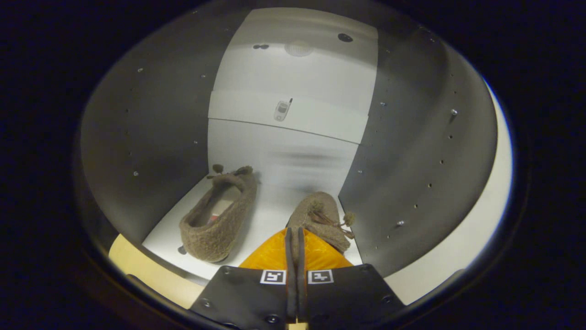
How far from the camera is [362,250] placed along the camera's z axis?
195mm

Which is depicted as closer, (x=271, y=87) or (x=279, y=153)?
(x=271, y=87)

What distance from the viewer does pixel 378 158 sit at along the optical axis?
22.2cm

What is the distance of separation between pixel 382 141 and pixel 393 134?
0.03 meters

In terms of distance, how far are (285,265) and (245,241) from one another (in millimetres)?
139

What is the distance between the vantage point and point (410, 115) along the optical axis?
0.15 metres

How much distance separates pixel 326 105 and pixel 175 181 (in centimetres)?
33.5

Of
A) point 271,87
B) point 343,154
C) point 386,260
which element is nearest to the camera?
point 386,260

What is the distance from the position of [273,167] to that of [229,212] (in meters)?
0.19

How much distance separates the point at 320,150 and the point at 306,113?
0.09 m

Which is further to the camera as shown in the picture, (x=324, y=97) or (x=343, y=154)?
(x=343, y=154)

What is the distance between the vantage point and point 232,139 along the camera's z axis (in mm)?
304

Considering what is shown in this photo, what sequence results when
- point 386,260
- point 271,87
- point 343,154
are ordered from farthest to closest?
point 343,154 → point 271,87 → point 386,260

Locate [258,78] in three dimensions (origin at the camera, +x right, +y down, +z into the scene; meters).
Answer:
(-0.077, -0.215, 0.243)

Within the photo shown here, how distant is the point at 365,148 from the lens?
27.3 cm

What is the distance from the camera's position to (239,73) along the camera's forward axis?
234 millimetres

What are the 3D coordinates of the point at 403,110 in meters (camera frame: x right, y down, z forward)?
(0.155, -0.102, 0.162)

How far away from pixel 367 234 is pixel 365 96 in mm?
300

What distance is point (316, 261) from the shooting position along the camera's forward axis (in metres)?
0.08

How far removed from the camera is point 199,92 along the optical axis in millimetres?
206

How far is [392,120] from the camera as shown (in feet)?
0.62

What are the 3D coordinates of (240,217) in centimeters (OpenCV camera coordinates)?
(-7.5, 6.9, 18.0)

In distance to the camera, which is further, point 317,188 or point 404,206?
point 317,188
